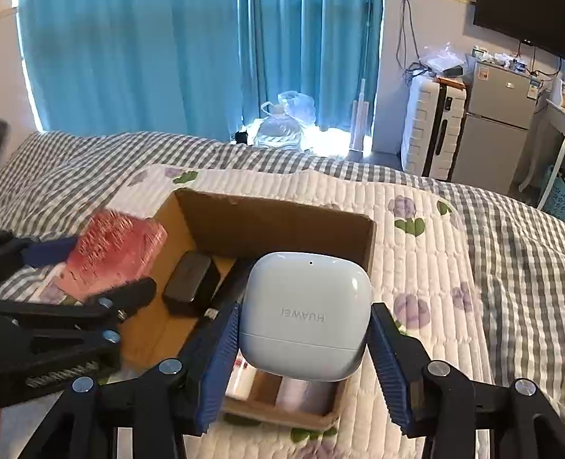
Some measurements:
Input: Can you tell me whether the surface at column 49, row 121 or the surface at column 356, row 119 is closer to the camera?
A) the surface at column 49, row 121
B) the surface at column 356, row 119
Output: A
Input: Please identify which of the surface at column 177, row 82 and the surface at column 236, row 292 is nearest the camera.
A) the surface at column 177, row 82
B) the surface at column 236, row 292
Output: B
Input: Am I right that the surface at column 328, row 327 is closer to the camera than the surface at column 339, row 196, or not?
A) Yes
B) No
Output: A
